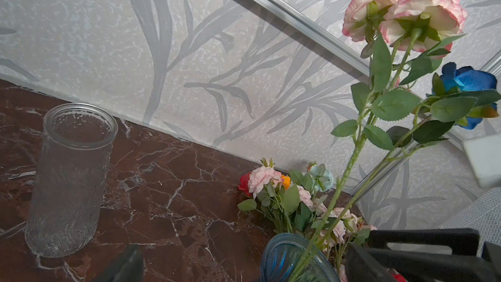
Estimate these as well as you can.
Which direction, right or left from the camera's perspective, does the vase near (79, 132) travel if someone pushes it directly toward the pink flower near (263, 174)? Right.
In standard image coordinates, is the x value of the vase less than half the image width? Yes.
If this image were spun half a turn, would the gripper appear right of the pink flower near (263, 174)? Yes.
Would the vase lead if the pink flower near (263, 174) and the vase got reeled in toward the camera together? Yes.
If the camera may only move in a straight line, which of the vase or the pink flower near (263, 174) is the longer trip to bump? The pink flower.
